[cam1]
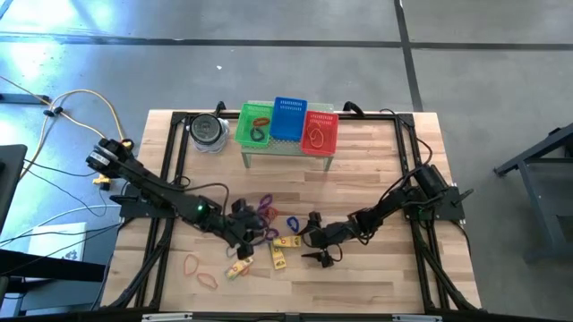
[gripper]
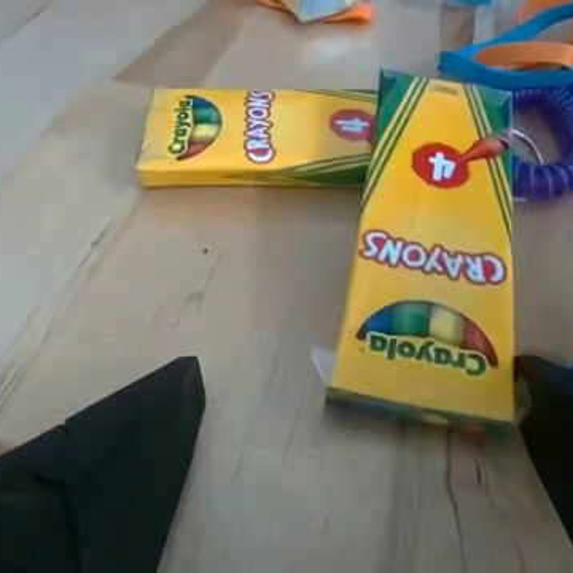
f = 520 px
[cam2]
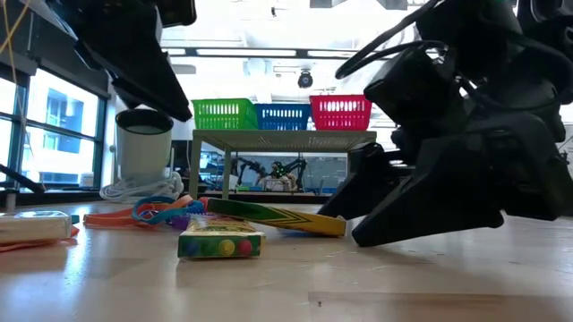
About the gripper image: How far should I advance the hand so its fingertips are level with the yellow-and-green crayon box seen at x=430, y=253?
15 mm
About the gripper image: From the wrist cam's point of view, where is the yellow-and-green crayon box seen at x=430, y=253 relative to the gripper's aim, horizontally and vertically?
14 mm to the right, 22 mm up
